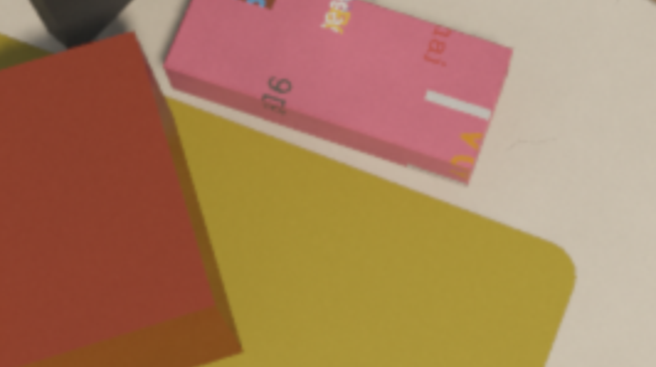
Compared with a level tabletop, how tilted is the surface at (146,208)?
about 0 deg
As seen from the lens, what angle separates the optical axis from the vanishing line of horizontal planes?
about 72 deg
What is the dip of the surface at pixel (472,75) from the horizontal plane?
about 0 deg
